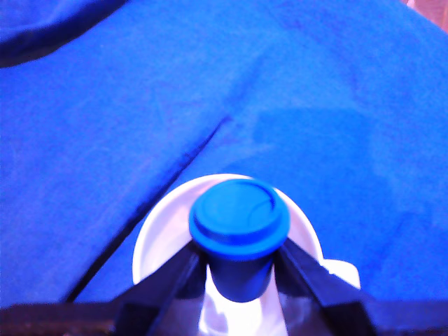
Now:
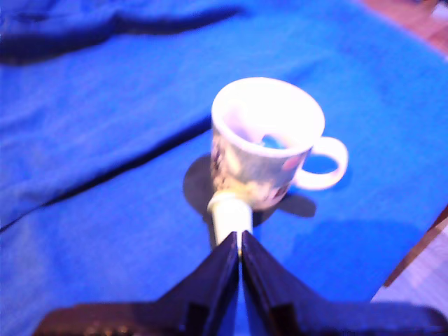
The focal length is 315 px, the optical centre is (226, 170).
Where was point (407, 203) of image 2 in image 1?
[424, 268]
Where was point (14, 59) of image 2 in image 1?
out of view
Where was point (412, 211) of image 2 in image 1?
[432, 277]
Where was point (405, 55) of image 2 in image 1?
[370, 24]
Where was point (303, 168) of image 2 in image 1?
hidden
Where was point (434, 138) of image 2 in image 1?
[431, 150]
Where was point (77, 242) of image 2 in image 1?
out of view
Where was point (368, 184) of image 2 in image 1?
[372, 250]
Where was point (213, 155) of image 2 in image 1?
hidden
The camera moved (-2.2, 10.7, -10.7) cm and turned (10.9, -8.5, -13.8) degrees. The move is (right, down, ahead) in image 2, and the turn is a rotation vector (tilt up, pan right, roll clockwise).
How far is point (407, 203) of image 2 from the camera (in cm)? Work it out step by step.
Match in image 1: (424, 268)
Lens distortion: small
With the camera's turn undone = (424, 268) rotated by (-10.9, 8.5, 13.8) degrees = (477, 418)
Disparity in y = 418 - 203 = 215 px
Pixels from centre = 418 - 170 = 248 px
Depth = (focal length * move down - pixels from centre * move ahead) / disparity = (315 * 10.7 - 248 * (-10.7)) / 215 = (3370.5 - (-2653.6)) / 215 = 6024.1 / 215 = 28.0 cm
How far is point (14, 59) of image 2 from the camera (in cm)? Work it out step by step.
Match in image 1: out of view, so can't triangulate
Estimated depth ≈ 34.6 cm
